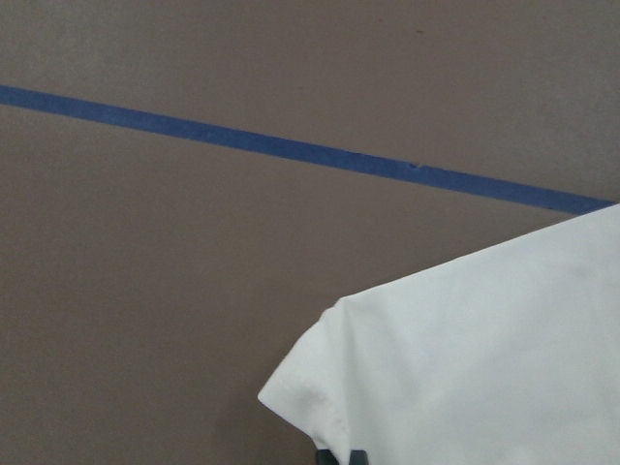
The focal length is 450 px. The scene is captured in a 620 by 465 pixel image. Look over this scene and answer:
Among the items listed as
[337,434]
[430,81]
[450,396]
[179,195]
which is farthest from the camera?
[430,81]

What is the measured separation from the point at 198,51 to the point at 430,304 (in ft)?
0.553

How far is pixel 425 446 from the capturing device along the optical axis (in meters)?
0.178

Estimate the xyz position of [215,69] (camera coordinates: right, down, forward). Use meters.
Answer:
(-0.048, -0.084, 0.227)

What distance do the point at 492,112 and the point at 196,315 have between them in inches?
6.73

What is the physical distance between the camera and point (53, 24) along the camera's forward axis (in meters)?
0.233

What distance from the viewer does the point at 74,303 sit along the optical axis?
193mm

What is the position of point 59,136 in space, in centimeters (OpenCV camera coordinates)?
(-12.0, -4.7, 21.5)

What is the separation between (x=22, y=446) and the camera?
17.7 cm

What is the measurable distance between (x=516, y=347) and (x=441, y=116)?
0.113 m

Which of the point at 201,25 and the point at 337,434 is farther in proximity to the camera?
the point at 201,25

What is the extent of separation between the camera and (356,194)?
0.209m

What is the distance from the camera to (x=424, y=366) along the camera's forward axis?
0.187 metres

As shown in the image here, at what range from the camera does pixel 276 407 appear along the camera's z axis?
17.0 centimetres

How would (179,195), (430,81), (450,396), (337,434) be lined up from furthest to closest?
(430,81) → (179,195) → (450,396) → (337,434)

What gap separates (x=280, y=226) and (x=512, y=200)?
0.356ft

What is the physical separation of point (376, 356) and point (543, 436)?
0.239ft

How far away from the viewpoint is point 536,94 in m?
0.227

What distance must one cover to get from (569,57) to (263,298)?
20.0 cm

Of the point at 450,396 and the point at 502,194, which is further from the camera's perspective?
the point at 502,194

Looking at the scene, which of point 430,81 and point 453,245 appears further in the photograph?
point 430,81

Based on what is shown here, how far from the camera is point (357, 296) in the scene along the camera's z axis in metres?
0.195

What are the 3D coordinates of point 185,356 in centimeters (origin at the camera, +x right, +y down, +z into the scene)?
(-5.2, 5.1, 18.7)
